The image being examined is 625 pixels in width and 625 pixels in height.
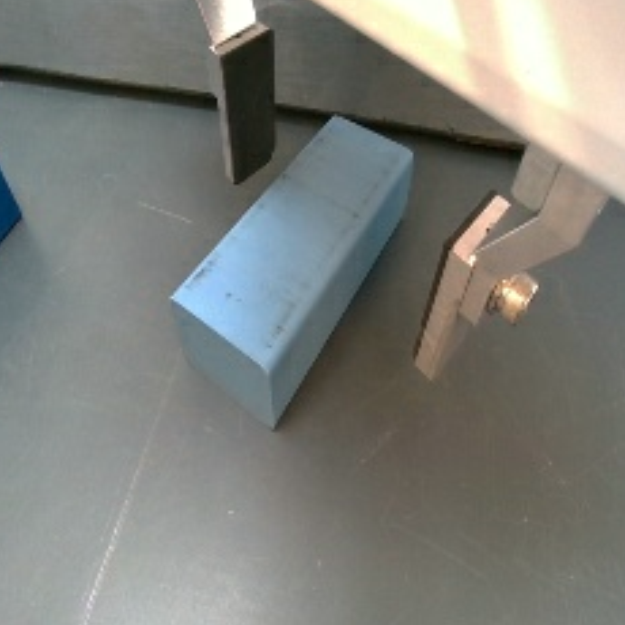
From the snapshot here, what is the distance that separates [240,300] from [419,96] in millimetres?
138

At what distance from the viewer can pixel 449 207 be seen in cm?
19.9

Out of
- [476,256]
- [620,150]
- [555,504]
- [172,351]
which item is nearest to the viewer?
[620,150]

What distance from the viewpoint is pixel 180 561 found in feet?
0.386

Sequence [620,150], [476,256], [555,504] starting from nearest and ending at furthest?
[620,150], [476,256], [555,504]

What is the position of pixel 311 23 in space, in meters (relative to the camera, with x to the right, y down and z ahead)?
(-0.001, -0.111, 0.220)

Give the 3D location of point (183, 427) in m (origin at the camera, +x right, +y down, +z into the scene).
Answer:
(-0.043, 0.029, 0.139)

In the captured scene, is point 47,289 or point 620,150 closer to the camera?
point 620,150

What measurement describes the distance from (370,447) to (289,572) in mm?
39

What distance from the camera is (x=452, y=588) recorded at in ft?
0.379

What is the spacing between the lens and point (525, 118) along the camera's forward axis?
70mm

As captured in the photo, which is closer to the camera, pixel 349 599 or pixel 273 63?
pixel 349 599

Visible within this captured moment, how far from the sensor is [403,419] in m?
0.142

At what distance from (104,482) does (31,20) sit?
0.222m

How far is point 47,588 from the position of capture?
0.370 ft

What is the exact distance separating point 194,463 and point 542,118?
0.114 meters

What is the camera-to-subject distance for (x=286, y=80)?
22.6 centimetres

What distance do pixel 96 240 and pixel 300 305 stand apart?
107mm

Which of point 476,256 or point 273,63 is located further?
point 273,63

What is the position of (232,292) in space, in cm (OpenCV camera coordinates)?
(-2.5, -0.5, 13.4)

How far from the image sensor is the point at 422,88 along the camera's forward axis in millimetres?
216

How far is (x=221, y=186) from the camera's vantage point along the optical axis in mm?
204

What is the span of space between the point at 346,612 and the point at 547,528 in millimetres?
63
